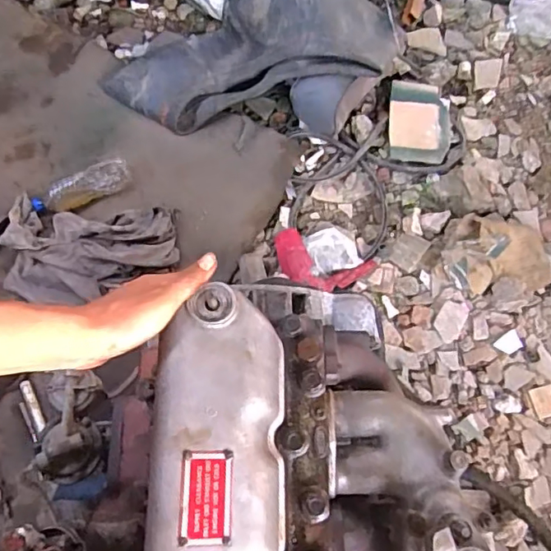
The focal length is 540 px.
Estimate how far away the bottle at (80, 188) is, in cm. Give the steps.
Edge pixels: (32, 207), (128, 168)
Physical size: about 23.8 cm
Size in pixels = sqrt((128 - 32)^2 + (207 - 168)^2) = 104 px
Distance = focal length * physical size / size in pixels = 540 * 23.8 / 104 = 123.6 cm
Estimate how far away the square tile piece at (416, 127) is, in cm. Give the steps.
Edge pixels: (419, 83), (419, 163)
Physical size: about 20.4 cm
Size in pixels = 163 - 83 = 80 px
Distance = focal length * physical size / size in pixels = 540 * 20.4 / 80 = 137.7 cm
